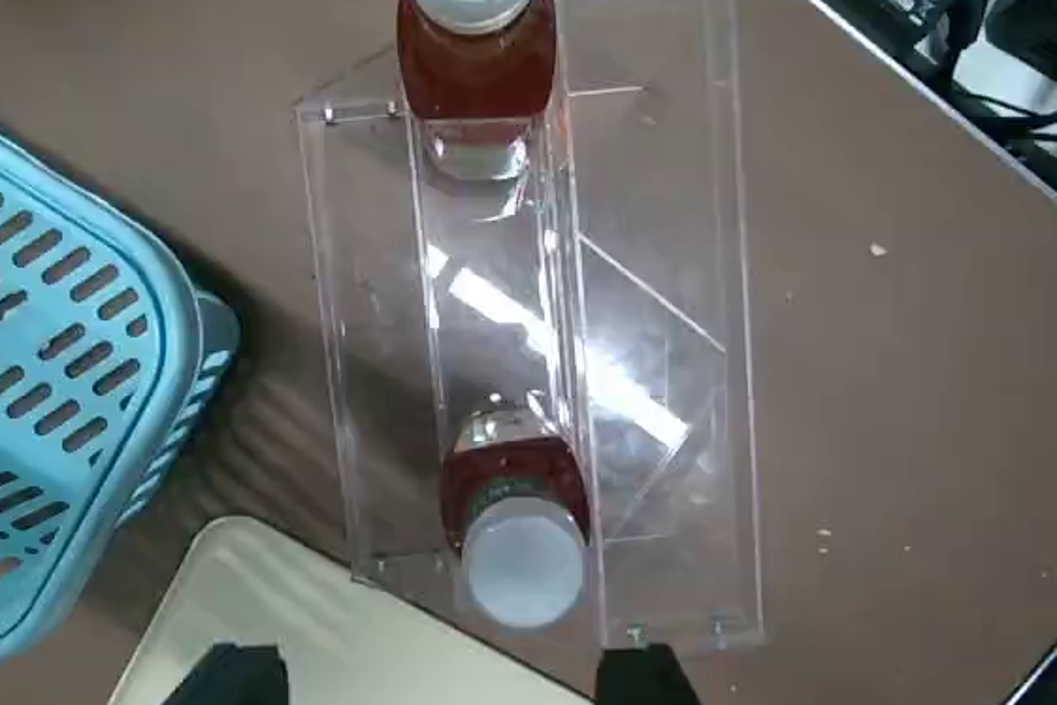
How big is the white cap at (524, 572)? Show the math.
True size ≈ 4.1 cm
Edge pixels: (524, 498), (524, 626)
Size in pixels = 626 − 498 = 128 px
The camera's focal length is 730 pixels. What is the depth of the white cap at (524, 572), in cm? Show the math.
Depth = focal length × true size ÷ size in pixels = 730 × 4.1 ÷ 128 = 23.4 cm
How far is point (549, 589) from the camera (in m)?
0.230
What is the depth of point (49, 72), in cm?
47.3
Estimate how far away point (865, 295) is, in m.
0.493
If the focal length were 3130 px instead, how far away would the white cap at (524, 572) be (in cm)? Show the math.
Depth = focal length × true size ÷ size in pixels = 3130 × 4.1 ÷ 128 = 100.3 cm
